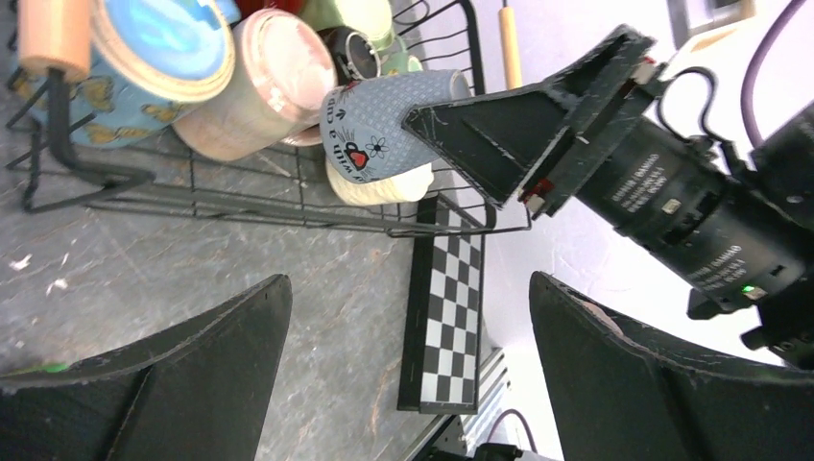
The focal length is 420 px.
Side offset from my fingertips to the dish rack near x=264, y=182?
15.0 centimetres left.
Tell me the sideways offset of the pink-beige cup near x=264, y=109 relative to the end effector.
10.0 centimetres left.
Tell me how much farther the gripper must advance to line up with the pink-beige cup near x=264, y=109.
16.8 centimetres.
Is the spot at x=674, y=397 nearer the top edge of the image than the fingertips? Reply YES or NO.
NO.
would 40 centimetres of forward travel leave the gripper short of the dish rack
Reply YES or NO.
NO.
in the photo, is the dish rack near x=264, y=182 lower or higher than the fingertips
Higher.
